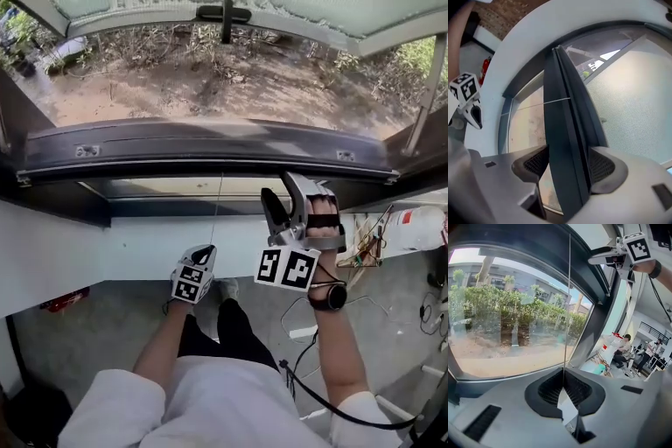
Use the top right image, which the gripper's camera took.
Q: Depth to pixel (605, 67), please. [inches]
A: Around 15.9 inches
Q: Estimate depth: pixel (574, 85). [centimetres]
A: Around 14.2 centimetres
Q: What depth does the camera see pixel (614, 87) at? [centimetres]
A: Around 35.1 centimetres
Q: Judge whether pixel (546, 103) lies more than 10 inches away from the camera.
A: Nope
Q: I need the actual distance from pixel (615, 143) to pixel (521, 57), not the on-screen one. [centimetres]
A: Around 85.4 centimetres
